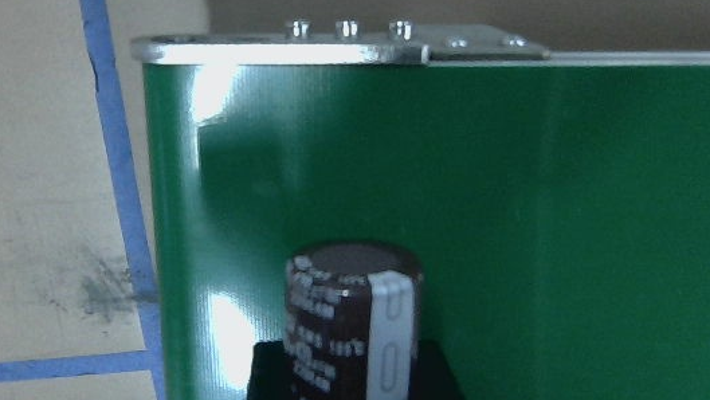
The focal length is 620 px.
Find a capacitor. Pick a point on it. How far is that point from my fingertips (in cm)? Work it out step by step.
Where the fingertips would meet: at (344, 379), depth ≈ 16.0 cm
Capacitor: at (353, 291), depth ≈ 13.1 cm
Forward = object depth - fingertip depth = 13.1 - 16.0 = -2.9 cm
Right of the fingertips ≈ 0.0 cm
Down from the fingertips ≈ -2.9 cm
Straight-line distance = sqrt(forward^2 + right^2 + down^2) = sqrt((-2.9)^2 + 0.0^2 + (-2.9)^2) = 4.1 cm
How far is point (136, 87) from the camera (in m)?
0.244
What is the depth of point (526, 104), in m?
0.171
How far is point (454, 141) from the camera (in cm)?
17.5
